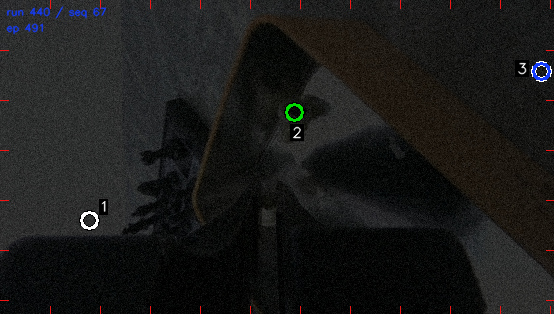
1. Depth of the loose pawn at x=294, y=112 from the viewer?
Around 14.1 cm.
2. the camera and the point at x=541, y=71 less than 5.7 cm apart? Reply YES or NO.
NO.
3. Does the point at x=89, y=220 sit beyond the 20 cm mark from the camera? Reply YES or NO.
YES.
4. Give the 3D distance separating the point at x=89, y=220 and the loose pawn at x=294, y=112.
Around 49.6 cm.
